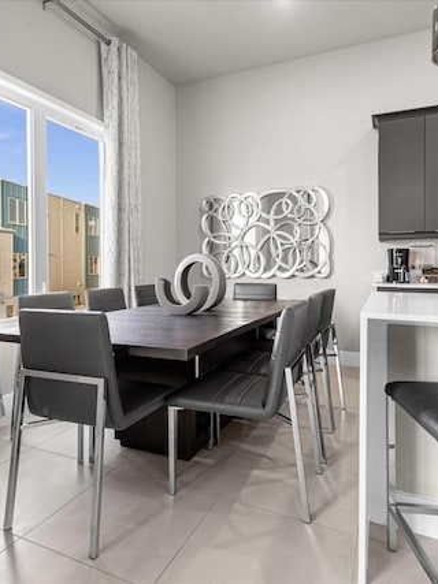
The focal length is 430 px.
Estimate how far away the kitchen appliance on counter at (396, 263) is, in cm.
409.0
